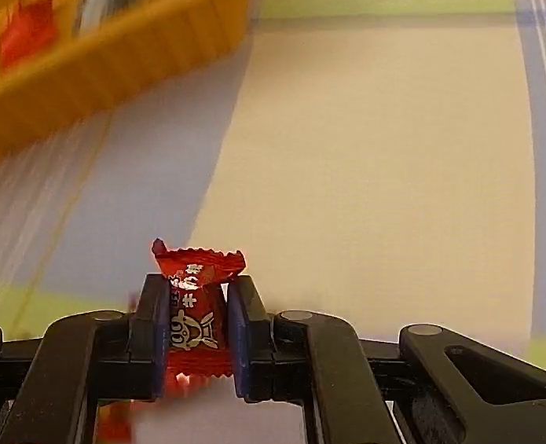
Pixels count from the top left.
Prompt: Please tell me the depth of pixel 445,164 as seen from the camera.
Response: Roughly 25.1 centimeters

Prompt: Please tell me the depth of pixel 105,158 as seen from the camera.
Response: Roughly 29.9 centimeters

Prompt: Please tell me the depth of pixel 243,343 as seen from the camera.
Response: Roughly 10.4 centimeters

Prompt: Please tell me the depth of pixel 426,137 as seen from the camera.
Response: Roughly 26.1 centimeters

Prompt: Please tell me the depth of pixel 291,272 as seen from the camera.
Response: Roughly 24.2 centimeters

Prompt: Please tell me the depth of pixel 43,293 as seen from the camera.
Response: Roughly 26.3 centimeters

